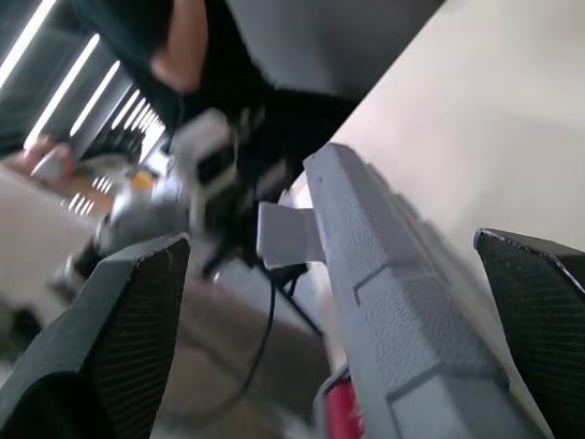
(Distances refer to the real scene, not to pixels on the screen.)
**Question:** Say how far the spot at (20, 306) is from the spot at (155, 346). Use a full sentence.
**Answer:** The Euclidean distance from the spot at (20, 306) to the spot at (155, 346) measures 16.9 inches.

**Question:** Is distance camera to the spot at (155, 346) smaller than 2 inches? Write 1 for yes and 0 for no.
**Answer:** 0

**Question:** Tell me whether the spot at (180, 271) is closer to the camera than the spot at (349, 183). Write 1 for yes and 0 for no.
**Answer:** 1

